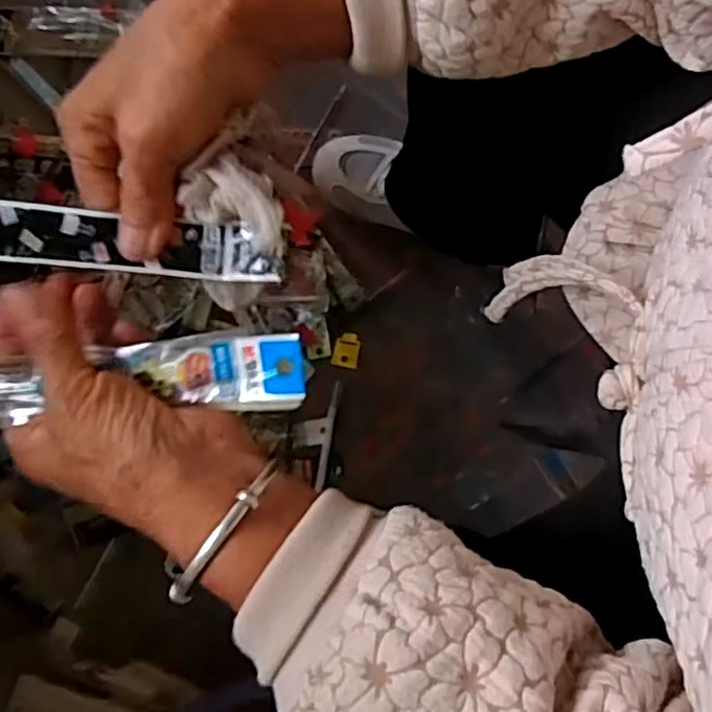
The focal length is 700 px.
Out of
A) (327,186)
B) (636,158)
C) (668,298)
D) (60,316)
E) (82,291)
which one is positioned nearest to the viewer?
(636,158)

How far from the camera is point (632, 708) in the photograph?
0.789 ft

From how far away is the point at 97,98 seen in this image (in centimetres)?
26.2

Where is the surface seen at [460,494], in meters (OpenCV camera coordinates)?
(0.111, 0.142, 0.746)

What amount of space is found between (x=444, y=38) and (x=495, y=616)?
219 mm

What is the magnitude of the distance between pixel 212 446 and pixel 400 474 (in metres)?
0.49

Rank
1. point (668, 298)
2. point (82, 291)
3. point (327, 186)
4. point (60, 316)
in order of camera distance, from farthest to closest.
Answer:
point (327, 186), point (82, 291), point (60, 316), point (668, 298)

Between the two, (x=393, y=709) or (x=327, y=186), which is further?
(x=327, y=186)

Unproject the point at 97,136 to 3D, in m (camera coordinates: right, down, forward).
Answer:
(-0.104, -0.089, 0.275)

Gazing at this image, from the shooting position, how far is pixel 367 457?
755mm

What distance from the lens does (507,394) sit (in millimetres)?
754

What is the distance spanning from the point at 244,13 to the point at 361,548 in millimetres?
208

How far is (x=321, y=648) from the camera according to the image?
0.25 metres

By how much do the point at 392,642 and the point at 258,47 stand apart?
0.741ft

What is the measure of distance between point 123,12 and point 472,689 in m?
0.83

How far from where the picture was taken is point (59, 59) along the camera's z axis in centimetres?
81.3

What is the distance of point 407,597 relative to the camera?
0.801 ft

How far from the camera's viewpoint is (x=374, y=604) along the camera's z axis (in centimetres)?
24.7

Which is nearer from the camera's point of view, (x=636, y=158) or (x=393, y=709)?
(x=636, y=158)

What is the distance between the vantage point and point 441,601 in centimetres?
24.4

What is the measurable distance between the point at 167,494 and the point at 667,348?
185 millimetres

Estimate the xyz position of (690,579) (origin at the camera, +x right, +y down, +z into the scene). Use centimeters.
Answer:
(10.2, 6.7, 21.7)

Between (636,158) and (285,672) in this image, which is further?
(285,672)
